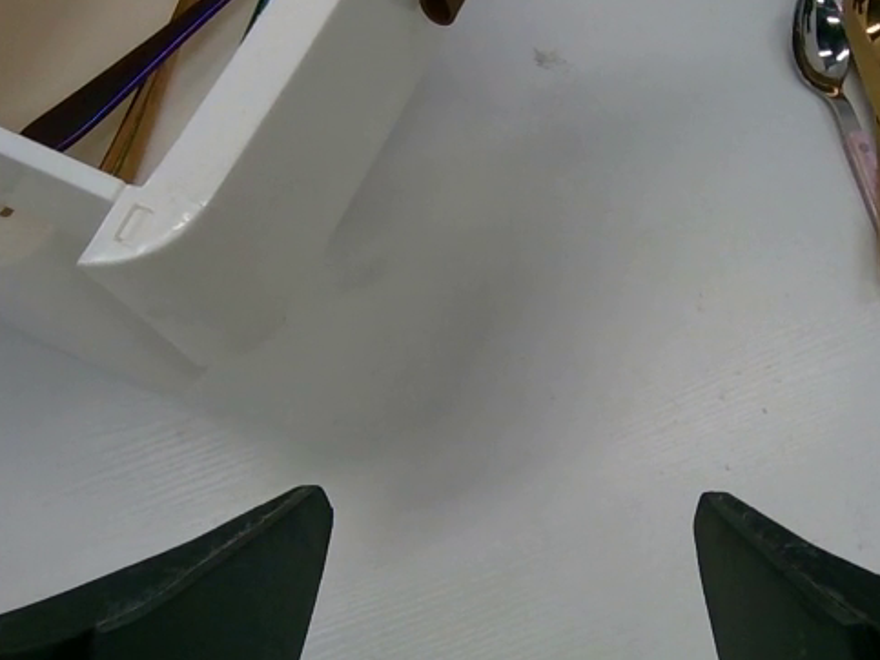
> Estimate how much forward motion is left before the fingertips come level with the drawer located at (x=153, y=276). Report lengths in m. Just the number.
0.036
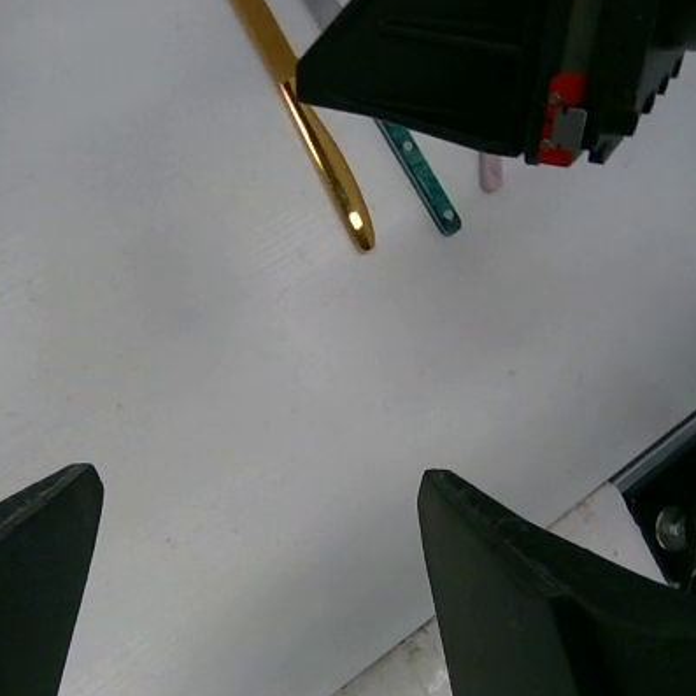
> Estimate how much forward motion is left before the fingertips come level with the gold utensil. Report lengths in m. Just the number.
0.329
